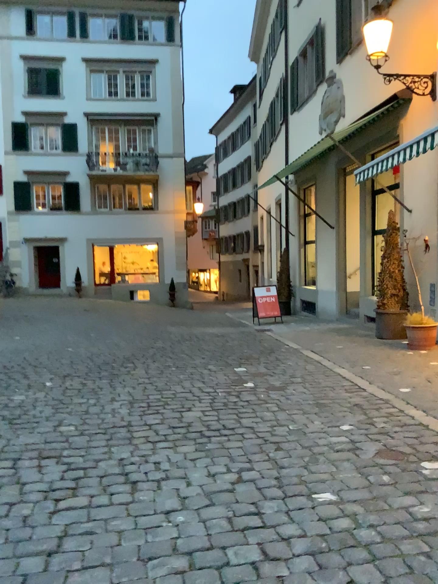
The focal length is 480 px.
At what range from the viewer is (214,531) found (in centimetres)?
234

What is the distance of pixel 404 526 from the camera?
2.36m

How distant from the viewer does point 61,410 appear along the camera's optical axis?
4207mm

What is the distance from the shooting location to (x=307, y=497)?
2.67 m

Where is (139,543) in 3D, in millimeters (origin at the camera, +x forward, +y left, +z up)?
(2244, 366, -1194)

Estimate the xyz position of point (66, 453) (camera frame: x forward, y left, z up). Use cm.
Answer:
(330, 104, -115)

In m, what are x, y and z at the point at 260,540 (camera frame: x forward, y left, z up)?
(2.26, -0.20, -1.19)

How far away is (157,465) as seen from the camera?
3.12 metres

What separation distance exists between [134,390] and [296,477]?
2365mm

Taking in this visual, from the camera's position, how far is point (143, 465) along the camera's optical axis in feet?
10.2

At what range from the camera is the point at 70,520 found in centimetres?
244

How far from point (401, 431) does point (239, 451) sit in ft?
4.28

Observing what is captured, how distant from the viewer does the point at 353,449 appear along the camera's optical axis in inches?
132

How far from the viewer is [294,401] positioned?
14.9 ft
